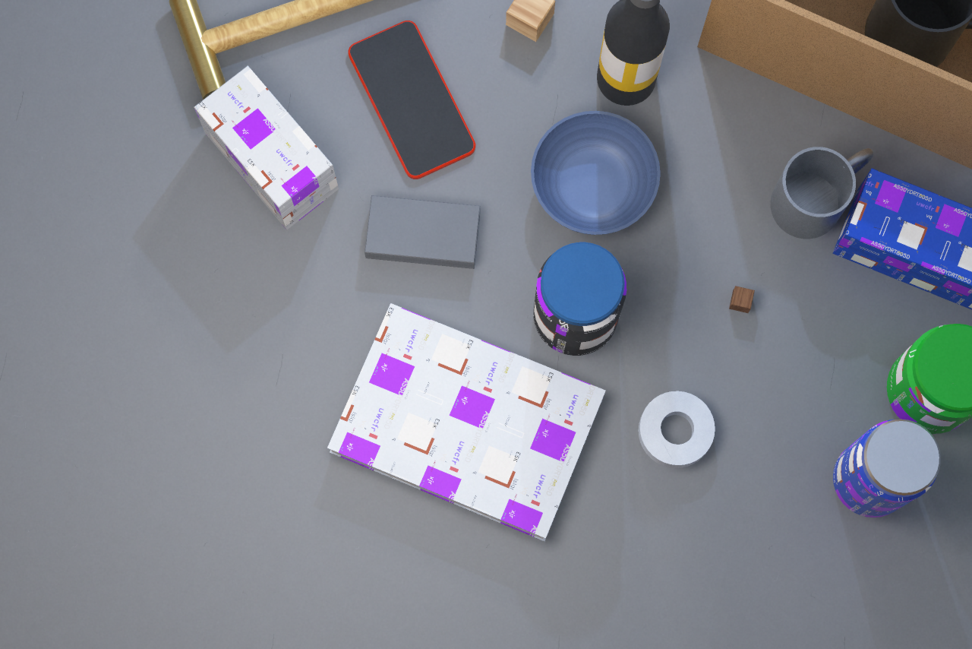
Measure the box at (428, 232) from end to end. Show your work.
Real size ≈ 10.7 cm
Opposite edges: (367, 226), (477, 237)
Apparent size = √((477 − 367)² + (237 − 226)²) = 111 px
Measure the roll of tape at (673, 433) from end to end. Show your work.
Real size ≈ 7.4 cm
Opposite edges: (659, 463), (693, 395)
Apparent size = √((693 − 659)² + (463 − 395)²) = 76 px
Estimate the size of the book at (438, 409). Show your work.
Real size ≈ 22.3 cm
Opposite edges: (358, 377), (575, 465)
Apparent size = √((575 − 358)² + (465 − 377)²) = 234 px
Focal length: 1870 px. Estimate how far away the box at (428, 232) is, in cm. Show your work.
Depth = focal length × real size ÷ apparent size = 1870 × 10.7 ÷ 111 = 180.3 cm
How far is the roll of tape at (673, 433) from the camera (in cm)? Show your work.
Depth = focal length × real size ÷ apparent size = 1870 × 7.4 ÷ 76 = 182.1 cm
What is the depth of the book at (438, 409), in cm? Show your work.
Depth = focal length × real size ÷ apparent size = 1870 × 22.3 ÷ 234 = 178.2 cm
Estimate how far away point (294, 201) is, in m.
1.788
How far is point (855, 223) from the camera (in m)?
1.779
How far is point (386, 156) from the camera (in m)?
1.864
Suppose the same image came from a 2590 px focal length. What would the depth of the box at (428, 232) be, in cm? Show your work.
Depth = focal length × real size ÷ apparent size = 2590 × 10.7 ÷ 111 = 249.7 cm
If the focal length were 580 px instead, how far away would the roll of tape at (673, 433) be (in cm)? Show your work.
Depth = focal length × real size ÷ apparent size = 580 × 7.4 ÷ 76 = 56.5 cm
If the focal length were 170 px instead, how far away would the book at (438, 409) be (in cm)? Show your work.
Depth = focal length × real size ÷ apparent size = 170 × 22.3 ÷ 234 = 16.2 cm
